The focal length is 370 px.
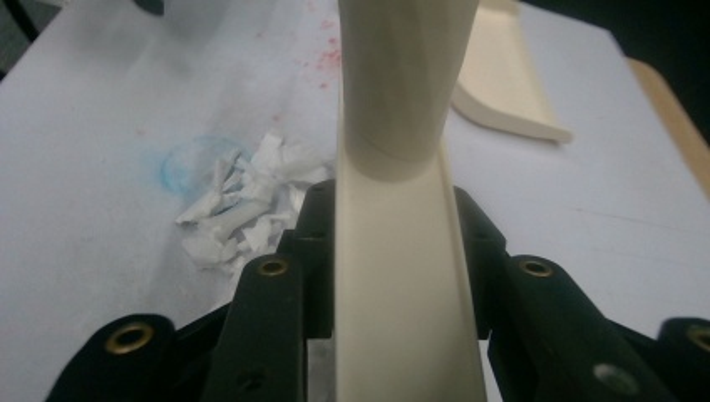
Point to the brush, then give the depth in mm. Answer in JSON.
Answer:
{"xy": [402, 277], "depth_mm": 77}

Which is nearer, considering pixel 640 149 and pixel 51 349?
pixel 51 349

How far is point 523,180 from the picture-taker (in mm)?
250

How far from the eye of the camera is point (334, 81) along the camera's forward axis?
0.243 m

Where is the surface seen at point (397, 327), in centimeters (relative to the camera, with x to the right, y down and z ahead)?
(0.8, 2.5, 7.0)

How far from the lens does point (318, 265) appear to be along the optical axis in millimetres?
80

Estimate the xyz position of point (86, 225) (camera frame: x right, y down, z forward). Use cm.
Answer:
(-11.3, 1.0, 15.2)

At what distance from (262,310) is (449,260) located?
41 mm

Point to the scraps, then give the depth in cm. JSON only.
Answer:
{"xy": [243, 215], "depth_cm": 16.4}

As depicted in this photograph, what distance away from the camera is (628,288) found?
0.746ft

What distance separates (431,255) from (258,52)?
20.6 centimetres

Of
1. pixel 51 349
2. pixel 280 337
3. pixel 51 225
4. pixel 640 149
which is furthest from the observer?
pixel 640 149

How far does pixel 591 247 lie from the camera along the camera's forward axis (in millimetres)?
236

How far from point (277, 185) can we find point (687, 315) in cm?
26.8

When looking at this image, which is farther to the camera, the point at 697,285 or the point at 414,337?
the point at 697,285

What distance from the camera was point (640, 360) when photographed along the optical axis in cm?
5.1

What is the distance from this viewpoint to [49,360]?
0.126 m

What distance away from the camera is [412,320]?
71 mm

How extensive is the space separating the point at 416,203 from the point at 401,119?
0.80 inches
